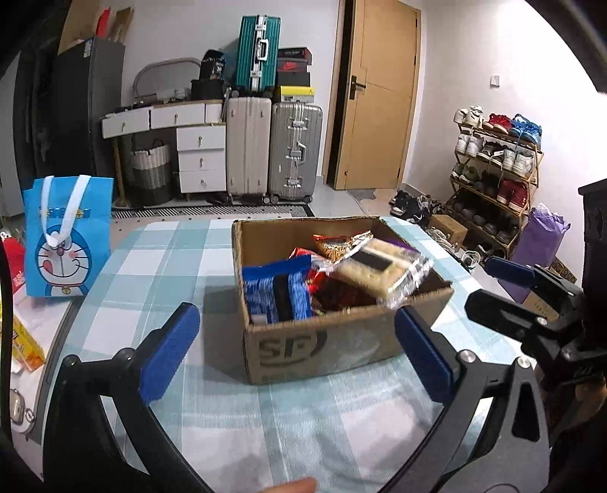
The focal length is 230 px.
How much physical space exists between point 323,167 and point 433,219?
136.6 centimetres

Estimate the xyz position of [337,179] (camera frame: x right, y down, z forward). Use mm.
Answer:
(470, -671, 2603)

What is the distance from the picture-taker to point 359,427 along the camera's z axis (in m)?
0.205

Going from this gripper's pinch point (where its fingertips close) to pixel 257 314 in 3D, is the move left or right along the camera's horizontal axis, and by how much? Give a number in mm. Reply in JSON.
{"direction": "left", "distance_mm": 40}

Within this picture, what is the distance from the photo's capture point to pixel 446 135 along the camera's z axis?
205.9 centimetres

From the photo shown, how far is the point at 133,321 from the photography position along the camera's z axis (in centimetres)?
30.0

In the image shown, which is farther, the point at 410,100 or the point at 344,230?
the point at 410,100

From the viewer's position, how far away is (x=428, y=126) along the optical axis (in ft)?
7.601

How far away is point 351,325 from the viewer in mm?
202

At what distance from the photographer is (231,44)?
157.0 centimetres

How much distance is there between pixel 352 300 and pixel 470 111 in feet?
7.397

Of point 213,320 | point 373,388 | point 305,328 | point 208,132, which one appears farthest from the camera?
point 208,132

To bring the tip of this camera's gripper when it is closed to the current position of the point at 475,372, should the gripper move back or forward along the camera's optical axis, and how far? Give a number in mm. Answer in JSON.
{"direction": "back", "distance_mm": 79}

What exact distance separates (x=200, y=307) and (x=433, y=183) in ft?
9.217

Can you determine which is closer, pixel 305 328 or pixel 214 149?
pixel 305 328

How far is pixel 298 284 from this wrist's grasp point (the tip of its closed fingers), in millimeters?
99

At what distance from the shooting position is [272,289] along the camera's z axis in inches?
9.16

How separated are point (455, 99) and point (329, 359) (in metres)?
2.857

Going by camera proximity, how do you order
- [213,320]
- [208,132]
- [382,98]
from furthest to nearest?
[382,98] → [208,132] → [213,320]

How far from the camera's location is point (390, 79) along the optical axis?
2094 millimetres

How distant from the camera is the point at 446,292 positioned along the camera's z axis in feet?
0.743

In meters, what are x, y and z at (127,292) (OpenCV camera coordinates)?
(-0.322, 0.102, 0.351)

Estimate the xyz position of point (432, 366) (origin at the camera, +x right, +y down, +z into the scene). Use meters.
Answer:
(0.052, 0.049, 0.069)

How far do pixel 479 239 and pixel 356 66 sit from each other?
7.009ft

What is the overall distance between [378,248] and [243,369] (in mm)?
237

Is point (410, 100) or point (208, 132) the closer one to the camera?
point (208, 132)

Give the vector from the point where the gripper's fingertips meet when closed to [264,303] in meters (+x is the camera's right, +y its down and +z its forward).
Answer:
(-0.032, 0.032, 0.100)
